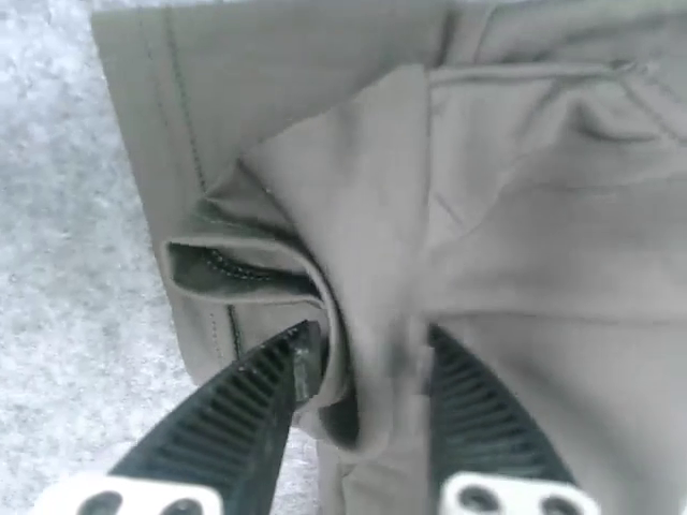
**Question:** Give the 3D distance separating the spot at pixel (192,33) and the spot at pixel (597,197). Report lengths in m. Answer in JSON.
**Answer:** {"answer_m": 0.120}

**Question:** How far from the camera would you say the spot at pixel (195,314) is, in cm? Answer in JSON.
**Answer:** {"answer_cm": 15.7}

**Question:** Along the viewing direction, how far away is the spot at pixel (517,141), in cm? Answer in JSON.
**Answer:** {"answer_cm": 13.3}

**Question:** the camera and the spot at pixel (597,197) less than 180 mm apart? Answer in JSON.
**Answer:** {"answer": true}

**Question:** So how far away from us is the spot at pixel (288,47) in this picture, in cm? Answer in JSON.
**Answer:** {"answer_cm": 12.7}

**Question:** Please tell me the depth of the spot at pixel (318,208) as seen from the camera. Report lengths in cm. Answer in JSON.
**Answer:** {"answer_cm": 12.9}

